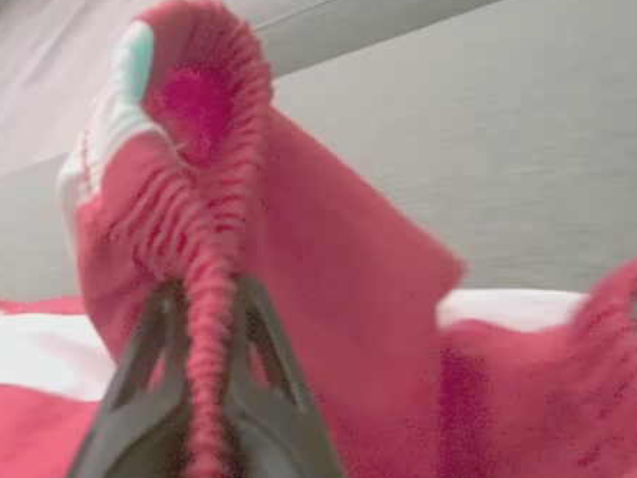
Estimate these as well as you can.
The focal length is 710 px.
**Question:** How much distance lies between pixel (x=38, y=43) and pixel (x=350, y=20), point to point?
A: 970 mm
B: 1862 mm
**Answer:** B: 1862 mm

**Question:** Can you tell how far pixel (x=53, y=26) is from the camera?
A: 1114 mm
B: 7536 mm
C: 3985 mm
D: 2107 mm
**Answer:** D: 2107 mm

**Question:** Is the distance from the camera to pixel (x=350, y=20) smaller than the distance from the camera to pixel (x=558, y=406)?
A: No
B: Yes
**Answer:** A: No

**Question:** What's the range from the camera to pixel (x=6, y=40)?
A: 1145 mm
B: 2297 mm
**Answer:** B: 2297 mm

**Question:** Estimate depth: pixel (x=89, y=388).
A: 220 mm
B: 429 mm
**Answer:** A: 220 mm

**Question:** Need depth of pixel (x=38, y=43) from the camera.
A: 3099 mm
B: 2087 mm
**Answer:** B: 2087 mm

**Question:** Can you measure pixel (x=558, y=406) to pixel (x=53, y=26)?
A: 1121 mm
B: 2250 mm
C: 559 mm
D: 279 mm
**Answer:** B: 2250 mm

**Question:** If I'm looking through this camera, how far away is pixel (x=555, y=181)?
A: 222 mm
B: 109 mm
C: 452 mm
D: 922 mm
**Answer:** A: 222 mm

